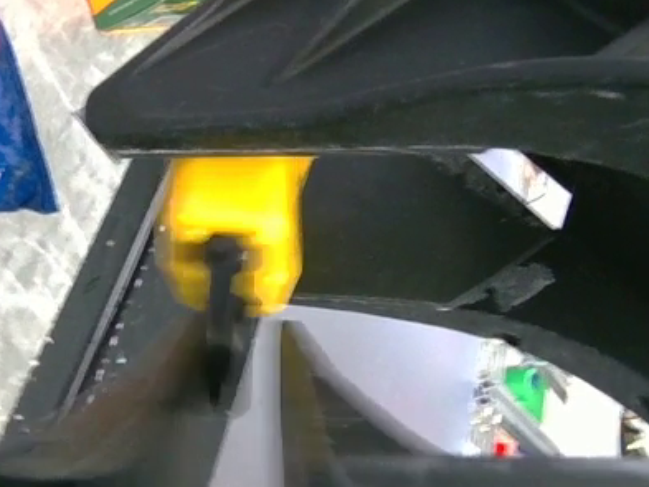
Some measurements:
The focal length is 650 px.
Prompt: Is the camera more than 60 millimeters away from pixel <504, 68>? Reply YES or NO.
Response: YES

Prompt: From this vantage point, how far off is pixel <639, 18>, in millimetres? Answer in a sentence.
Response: Pixel <639, 18> sits about 95 millimeters away.

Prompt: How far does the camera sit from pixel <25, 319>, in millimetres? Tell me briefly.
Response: Estimated at 348 millimeters.

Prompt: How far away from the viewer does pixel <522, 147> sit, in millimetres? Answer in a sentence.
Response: I'd estimate 95 millimeters.

